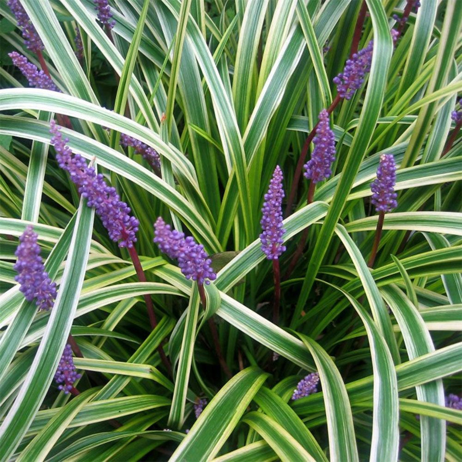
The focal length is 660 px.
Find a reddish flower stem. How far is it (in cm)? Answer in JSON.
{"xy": [303, 158], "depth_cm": 50.0}
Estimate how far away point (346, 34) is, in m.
0.554
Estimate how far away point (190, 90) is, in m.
0.516
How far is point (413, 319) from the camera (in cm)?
41.3
